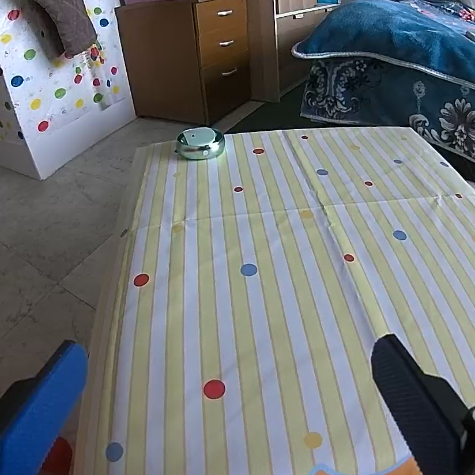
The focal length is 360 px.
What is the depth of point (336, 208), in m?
0.373
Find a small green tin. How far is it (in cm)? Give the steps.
Position in the image: (201, 143)
Endpoints: (175, 143), (225, 143)
Size in pixels = 225 - 175 = 50 px
Actual size ≈ 6.8 cm
Depth = focal length * actual size / size in pixels = 360 * 6.8 / 50 = 49.0 cm
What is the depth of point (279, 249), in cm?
33.4
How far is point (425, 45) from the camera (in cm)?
47.8
